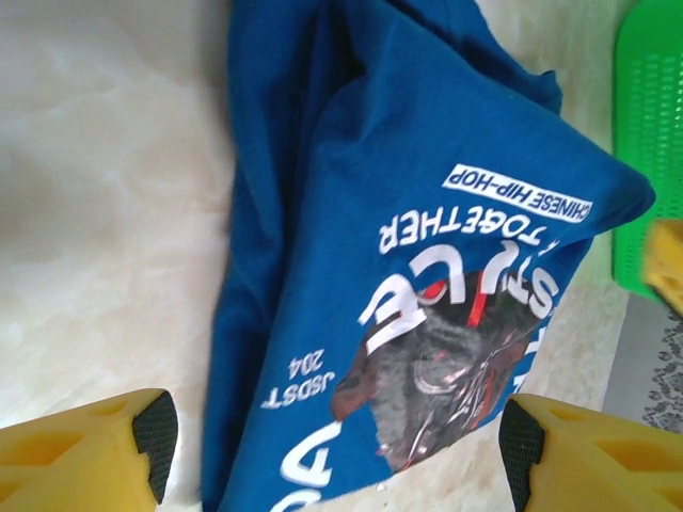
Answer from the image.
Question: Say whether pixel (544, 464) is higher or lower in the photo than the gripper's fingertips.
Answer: lower

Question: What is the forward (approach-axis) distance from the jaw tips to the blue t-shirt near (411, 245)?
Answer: roughly 0.095 meters

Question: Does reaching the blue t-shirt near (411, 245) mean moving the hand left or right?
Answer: right

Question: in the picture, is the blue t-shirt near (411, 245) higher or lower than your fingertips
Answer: higher

